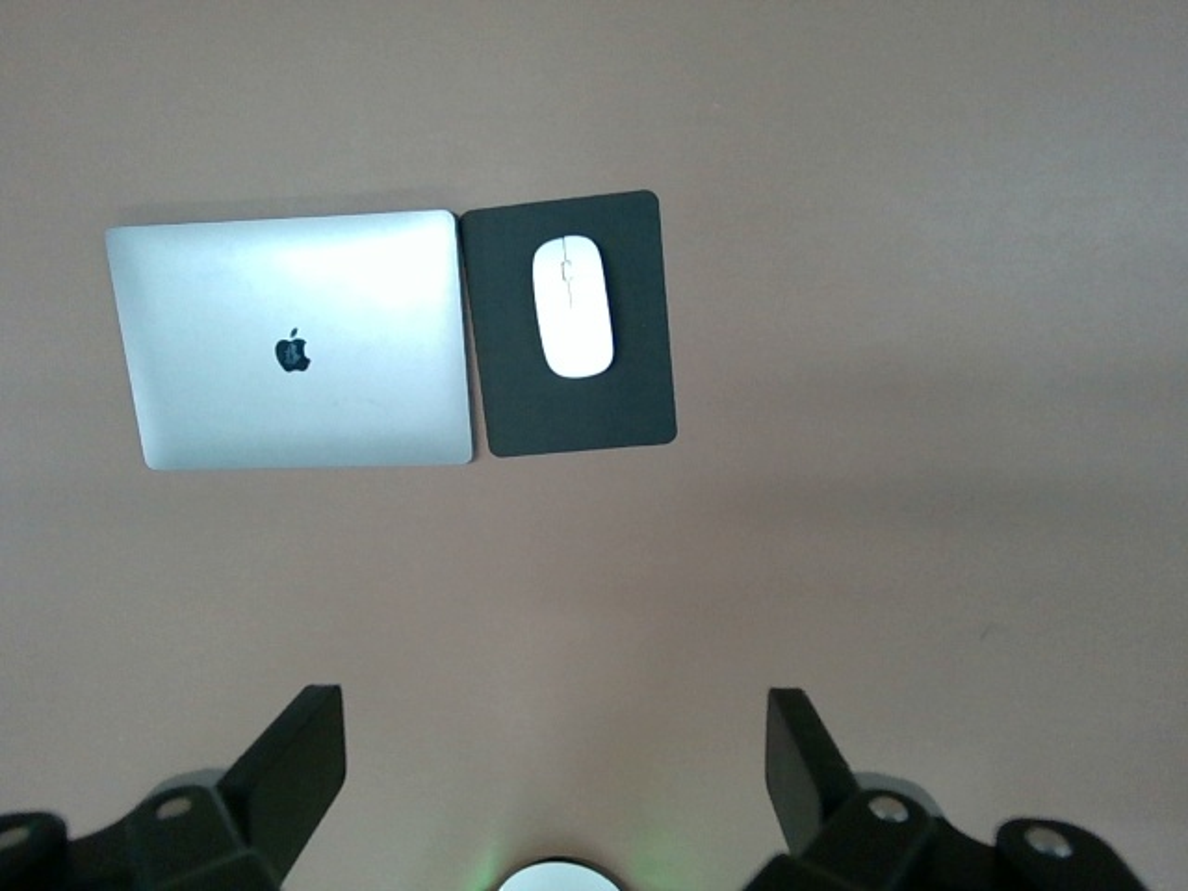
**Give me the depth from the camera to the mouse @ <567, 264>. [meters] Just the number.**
0.578

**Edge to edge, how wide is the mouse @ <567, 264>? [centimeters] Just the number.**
5.8

